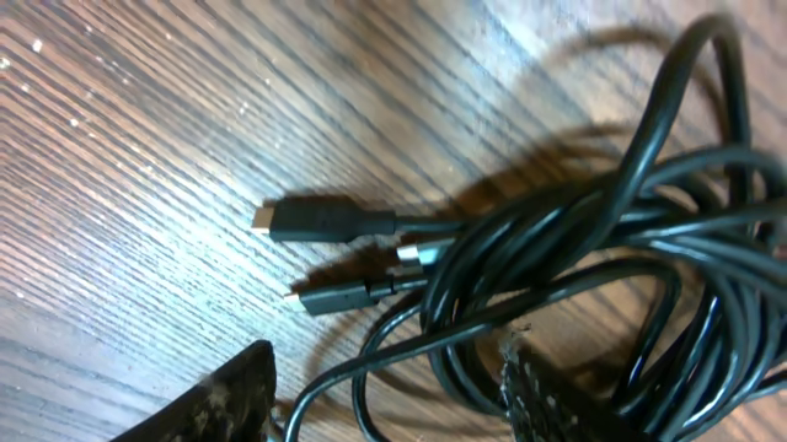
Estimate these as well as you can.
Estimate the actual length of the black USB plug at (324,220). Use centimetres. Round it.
4

